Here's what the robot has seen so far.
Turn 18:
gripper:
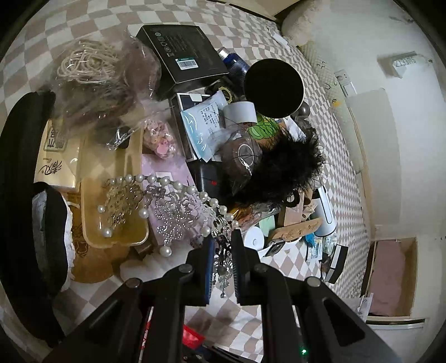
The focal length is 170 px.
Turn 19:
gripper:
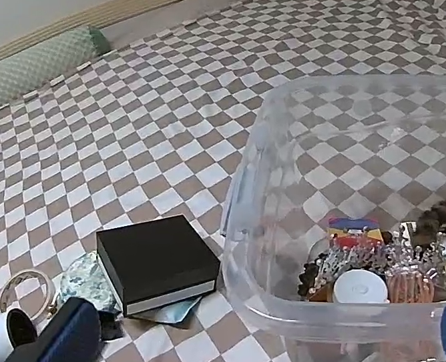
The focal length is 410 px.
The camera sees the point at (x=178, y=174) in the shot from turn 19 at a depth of 0.631m.
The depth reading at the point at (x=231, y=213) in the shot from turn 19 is 0.277m.
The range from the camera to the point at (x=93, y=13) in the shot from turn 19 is 1.106m.
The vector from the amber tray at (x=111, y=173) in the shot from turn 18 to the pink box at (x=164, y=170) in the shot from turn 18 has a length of 0.055m.
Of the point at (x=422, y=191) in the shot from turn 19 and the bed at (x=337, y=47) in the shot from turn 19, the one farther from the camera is the bed at (x=337, y=47) in the shot from turn 19.
